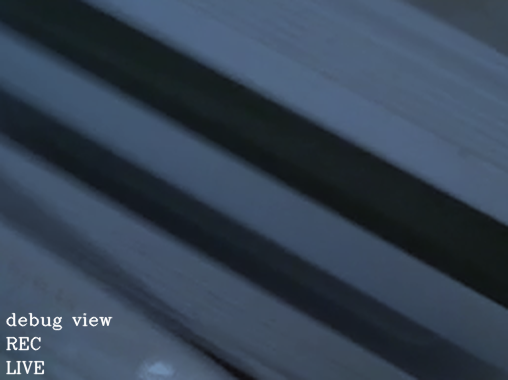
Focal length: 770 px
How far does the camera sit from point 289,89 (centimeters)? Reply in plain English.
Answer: From the viewpoint of this photo, point 289,89 is 7.3 centimetres away.
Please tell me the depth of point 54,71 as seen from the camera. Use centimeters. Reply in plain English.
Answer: Measured from the camera, point 54,71 is 9.3 centimetres away.
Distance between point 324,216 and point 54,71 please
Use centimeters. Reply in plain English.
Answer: Going straight from point 324,216 to point 54,71 covers 3.5 centimetres.
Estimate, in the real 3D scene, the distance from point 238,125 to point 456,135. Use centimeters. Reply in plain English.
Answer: distance from point 238,125 to point 456,135 is roughly 2.3 centimetres
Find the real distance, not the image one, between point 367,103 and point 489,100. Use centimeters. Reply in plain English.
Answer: The vector from point 367,103 to point 489,100 has a length of 1.1 centimetres.
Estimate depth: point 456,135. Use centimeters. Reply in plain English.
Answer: The depth at point 456,135 is 6.9 centimetres.
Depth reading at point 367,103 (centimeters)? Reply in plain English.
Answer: Looking through the camera, point 367,103 is about 7.0 centimetres away.
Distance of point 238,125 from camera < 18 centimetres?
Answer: Yes
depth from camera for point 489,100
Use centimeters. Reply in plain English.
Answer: Point 489,100 has a depth from the camera of 6.9 centimetres.
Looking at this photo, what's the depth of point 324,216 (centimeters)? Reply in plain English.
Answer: From the viewpoint of this photo, point 324,216 is 8.5 centimetres away.
